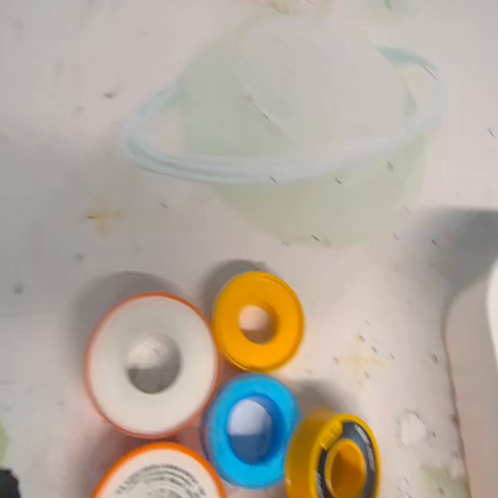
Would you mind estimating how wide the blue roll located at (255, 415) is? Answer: 0.049 m
